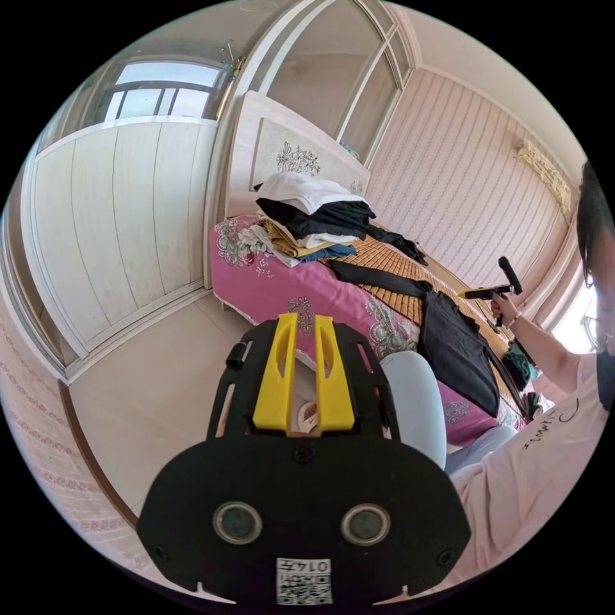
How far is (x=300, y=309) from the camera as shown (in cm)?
58.6

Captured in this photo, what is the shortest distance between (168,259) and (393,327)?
97.0cm

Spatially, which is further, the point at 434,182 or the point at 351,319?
the point at 434,182

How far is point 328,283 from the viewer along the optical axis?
0.533 metres

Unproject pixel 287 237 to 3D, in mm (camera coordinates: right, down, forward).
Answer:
(-65, -223, 497)

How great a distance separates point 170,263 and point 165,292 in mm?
162

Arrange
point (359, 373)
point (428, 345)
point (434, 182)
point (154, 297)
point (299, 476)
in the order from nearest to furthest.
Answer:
point (299, 476)
point (359, 373)
point (428, 345)
point (154, 297)
point (434, 182)

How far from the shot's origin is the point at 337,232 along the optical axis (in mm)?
505

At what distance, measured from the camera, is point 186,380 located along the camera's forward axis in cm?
64.5

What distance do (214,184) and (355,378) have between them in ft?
2.979

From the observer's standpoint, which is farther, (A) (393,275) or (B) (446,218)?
(B) (446,218)

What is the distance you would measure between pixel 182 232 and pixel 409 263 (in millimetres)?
1351

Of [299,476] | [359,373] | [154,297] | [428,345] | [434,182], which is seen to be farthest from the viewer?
[434,182]

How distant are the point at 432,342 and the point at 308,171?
110.8 centimetres

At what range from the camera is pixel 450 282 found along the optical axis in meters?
1.375

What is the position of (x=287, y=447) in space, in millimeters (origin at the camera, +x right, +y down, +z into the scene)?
(-7, 42, 48)

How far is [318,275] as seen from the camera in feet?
1.781

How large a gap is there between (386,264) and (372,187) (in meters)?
1.786

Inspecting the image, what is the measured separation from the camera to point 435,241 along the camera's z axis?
6.140ft

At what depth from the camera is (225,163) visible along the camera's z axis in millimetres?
551

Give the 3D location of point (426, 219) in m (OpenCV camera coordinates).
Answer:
(1.466, -1.188, 1.798)

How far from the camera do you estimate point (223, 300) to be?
0.790 m
